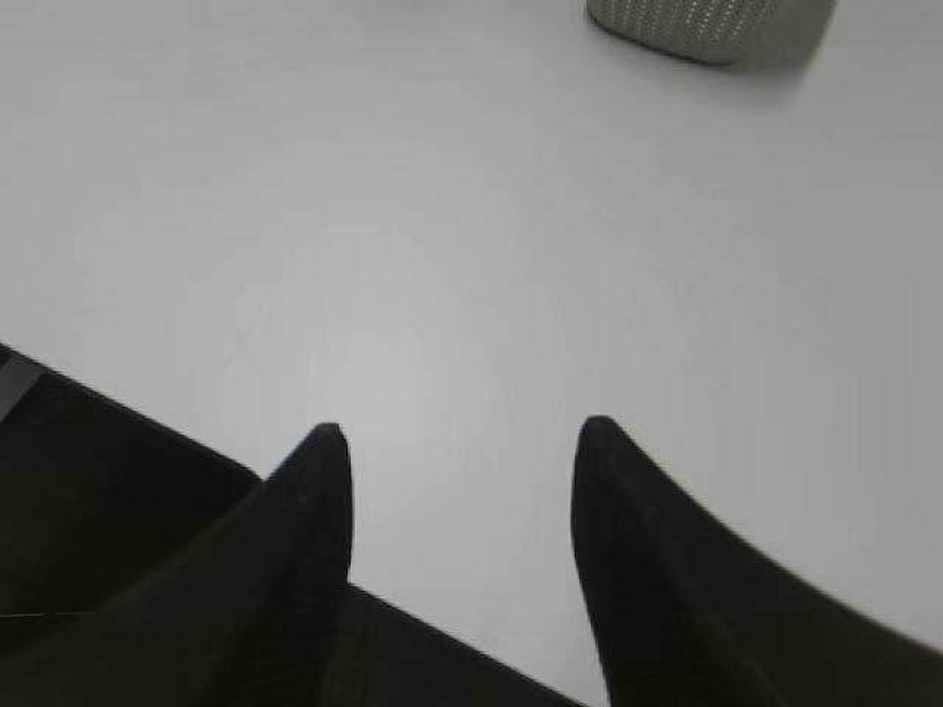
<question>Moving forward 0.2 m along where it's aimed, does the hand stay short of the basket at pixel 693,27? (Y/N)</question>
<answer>Y</answer>
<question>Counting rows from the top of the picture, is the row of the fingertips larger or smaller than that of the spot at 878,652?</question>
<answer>smaller</answer>
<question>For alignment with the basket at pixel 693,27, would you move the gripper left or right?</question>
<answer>right</answer>
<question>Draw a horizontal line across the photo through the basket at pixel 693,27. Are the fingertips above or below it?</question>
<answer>below</answer>
